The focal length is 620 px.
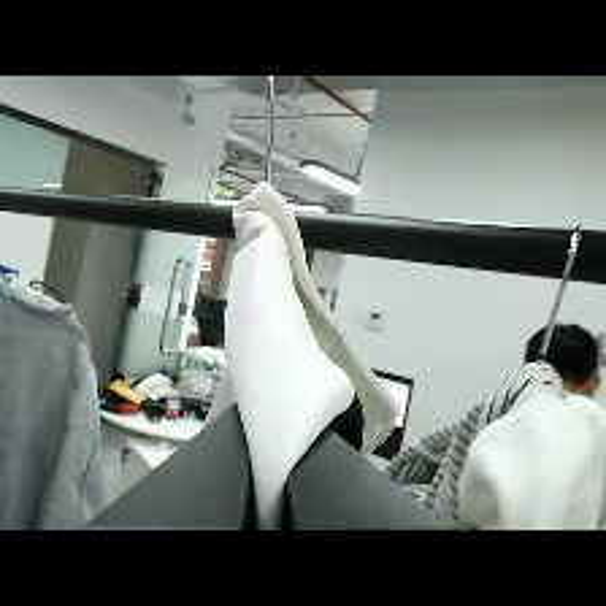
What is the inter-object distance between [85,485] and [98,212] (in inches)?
17.85

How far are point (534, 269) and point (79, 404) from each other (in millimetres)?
699

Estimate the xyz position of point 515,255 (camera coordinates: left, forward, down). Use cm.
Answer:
(-15.3, 37.6, -4.9)

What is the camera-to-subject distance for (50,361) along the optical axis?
88.8cm

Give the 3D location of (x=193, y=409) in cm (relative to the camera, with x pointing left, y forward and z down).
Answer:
(44.0, 390.5, 46.2)

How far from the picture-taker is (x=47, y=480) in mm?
872

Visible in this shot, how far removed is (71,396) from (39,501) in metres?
0.152

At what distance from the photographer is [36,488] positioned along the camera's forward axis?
875 mm

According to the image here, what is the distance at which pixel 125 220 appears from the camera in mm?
624

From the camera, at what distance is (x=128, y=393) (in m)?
3.868

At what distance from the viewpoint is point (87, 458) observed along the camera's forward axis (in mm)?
929

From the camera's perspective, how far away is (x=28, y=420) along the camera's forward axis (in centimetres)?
87.6

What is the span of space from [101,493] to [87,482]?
0.034 m

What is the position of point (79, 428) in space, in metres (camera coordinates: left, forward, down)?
(0.267, 0.903, 0.134)

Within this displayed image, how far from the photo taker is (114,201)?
0.629m

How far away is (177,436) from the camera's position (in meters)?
3.418

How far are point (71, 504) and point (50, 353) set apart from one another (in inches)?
8.56
